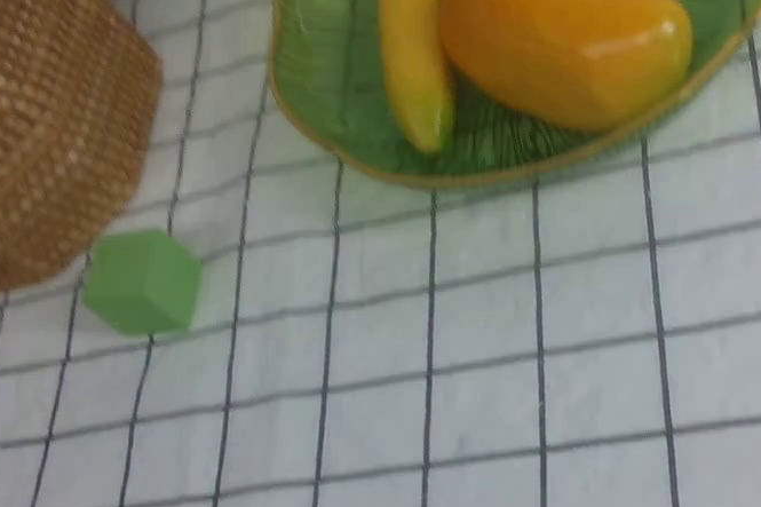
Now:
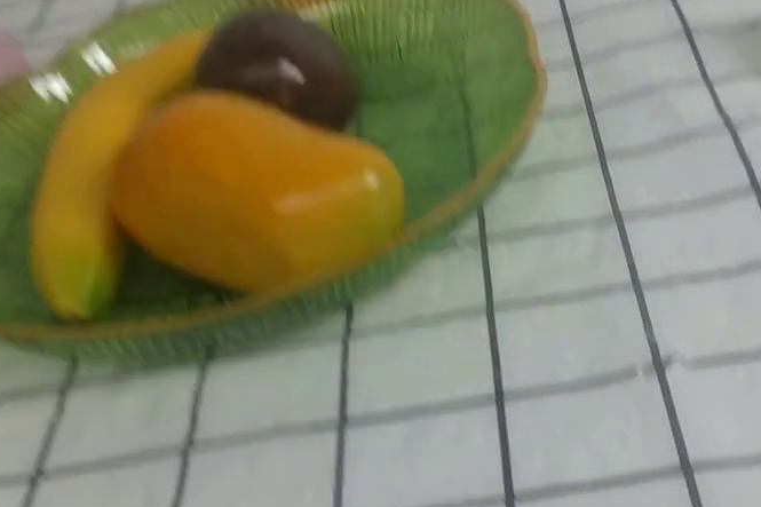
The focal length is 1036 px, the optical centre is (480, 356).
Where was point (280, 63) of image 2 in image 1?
out of view
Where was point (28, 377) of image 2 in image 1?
[402, 202]
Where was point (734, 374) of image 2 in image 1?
out of view
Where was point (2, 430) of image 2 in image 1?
[397, 251]
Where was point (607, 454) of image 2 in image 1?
out of view
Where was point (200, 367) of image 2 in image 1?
[532, 193]
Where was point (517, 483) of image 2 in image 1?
out of view
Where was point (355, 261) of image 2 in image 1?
[661, 117]
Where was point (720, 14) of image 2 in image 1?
out of view
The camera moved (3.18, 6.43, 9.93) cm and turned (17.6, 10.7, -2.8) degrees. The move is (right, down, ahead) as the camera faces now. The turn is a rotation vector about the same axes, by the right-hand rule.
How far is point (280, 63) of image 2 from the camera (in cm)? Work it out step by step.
Same point in image 1: out of view, so can't triangulate
Estimated depth ≈ 37.8 cm
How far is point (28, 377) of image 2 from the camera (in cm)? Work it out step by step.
Same point in image 1: (402, 202)
Lens distortion: small
Without the rotation = (402, 202) rotated by (-17.6, -10.7, 2.8) degrees = (201, 515)
Disparity in x = 201 - 28 = 173 px
Pixels from centre = 201 - 480 = -279 px
Depth = (focal length × move right - pixels from centre × move ahead) / disparity = (1036 × 3.18 - (-279) × 9.93) / 173 = (3294.48 - (-2770.47)) / 173 = 6064.95 / 173 = 35.1 cm
